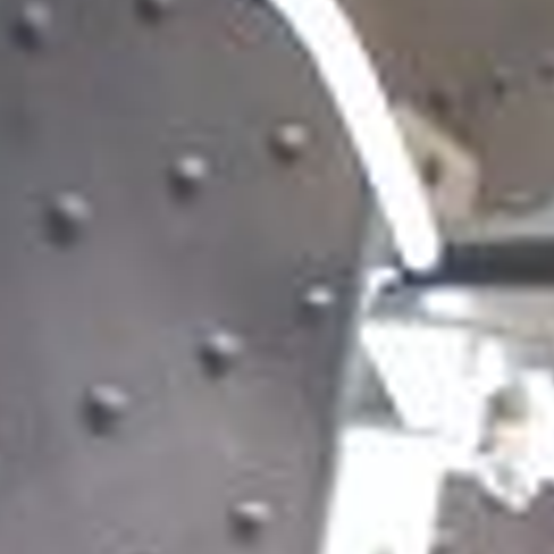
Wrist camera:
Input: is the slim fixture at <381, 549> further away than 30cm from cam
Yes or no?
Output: no
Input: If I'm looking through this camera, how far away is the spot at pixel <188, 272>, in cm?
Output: About 15.7cm.
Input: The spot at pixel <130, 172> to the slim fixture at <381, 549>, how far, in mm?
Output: My estimate is 79mm.
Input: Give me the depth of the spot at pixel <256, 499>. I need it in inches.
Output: 6.5in, roughly.
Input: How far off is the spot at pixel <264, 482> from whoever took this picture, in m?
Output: 0.166m or so.
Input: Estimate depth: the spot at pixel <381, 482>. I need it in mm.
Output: The camera is 181mm from the spot at pixel <381, 482>.
